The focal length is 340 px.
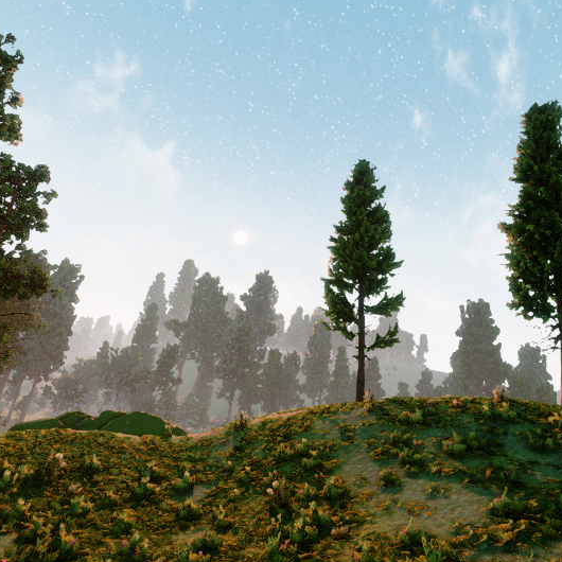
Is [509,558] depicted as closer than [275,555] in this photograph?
Yes

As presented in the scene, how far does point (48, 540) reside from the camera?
21.6ft

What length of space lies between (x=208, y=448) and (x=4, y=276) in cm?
2510

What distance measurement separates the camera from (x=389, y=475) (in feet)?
29.9

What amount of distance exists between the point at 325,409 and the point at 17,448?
11591mm

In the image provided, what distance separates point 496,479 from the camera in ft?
25.1

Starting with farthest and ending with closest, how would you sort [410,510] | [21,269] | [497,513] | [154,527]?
[21,269] → [154,527] → [410,510] → [497,513]

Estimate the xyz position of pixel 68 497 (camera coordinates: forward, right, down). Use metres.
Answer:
(9.09, -5.42, 5.57)

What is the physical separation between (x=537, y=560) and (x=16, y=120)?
48.8 meters

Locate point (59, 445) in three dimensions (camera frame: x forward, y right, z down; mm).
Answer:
(12368, -7684, 5770)

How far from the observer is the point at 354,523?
7.26 metres

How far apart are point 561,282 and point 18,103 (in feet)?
162

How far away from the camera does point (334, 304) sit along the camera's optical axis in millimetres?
18866

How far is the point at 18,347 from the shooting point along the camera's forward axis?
250 ft

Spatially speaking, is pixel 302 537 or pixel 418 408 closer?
pixel 302 537

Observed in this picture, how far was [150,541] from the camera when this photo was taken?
742 cm

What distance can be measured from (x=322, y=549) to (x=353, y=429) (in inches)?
270

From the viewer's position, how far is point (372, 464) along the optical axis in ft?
33.5

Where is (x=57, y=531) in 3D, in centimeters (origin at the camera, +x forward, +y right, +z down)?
(730, -456, 516)

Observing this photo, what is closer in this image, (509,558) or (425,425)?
(509,558)

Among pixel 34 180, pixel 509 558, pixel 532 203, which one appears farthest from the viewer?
pixel 34 180

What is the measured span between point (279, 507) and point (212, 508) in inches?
78.4

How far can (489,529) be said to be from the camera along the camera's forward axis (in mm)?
5781
